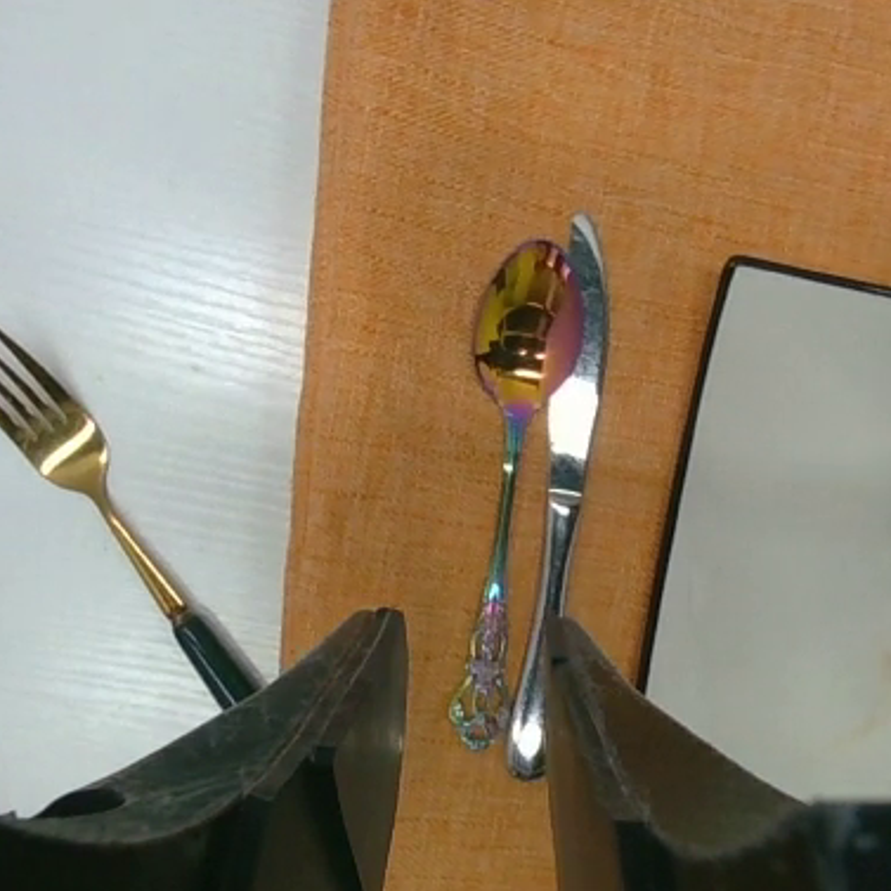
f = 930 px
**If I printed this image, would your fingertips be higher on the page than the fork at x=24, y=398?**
No

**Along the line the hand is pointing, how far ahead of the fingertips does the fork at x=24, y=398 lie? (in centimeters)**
13.4 cm

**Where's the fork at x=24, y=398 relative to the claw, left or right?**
Left

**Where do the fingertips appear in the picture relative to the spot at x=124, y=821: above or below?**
Above

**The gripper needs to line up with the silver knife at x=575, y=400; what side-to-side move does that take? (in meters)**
0.028 m to the right

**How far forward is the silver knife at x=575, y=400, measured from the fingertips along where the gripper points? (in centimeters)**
14.3 cm

